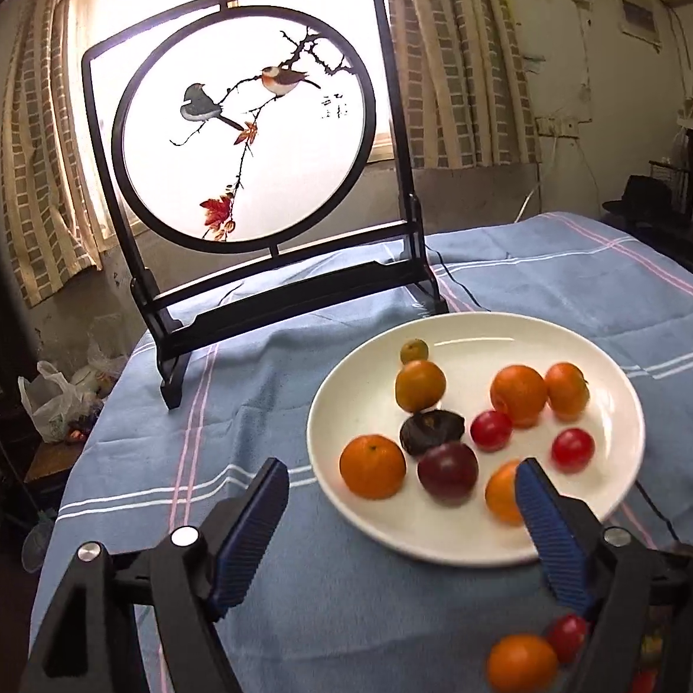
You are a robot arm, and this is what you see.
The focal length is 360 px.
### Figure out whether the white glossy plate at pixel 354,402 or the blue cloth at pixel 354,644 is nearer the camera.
The blue cloth

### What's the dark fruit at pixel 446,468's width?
3.7cm

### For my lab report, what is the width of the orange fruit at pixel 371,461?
4.3cm

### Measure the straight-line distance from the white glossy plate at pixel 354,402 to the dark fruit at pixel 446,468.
12.1cm

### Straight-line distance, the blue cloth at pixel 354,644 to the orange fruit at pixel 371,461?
11.5cm

